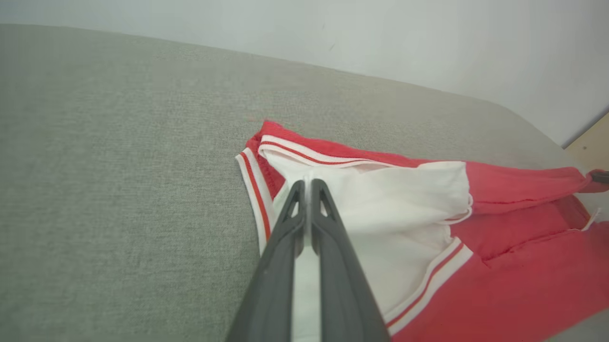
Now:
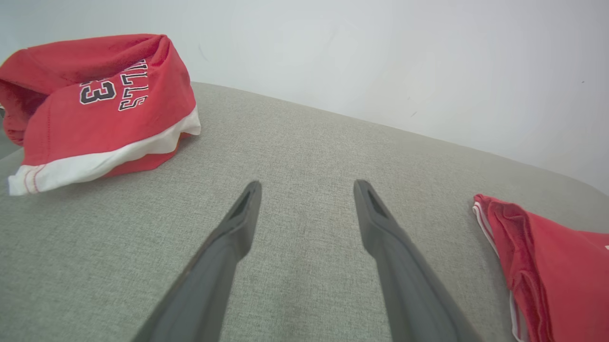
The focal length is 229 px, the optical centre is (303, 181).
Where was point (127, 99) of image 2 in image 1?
out of view
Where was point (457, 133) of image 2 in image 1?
[382, 64]
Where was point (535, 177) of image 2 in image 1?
[459, 108]
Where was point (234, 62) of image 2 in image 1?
out of view
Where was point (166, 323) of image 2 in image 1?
on the gripper
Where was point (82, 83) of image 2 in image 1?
out of view
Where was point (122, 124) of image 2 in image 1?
out of view
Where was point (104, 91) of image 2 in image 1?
out of view
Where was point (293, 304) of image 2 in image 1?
out of view
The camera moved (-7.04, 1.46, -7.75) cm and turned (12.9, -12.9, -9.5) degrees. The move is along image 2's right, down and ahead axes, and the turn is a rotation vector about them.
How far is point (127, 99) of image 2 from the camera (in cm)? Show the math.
In image 1: out of view, so can't triangulate
Depth ≈ 19.9 cm
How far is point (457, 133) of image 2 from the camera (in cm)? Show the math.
In image 1: (382, 64)
Lens distortion: small
With the camera's turn undone = (382, 64) rotated by (-12.9, 12.9, 9.5) degrees = (451, 133)
Shift in x = 451 − 457 = -6 px, too small to triangulate
Depth ≈ 62.2 cm
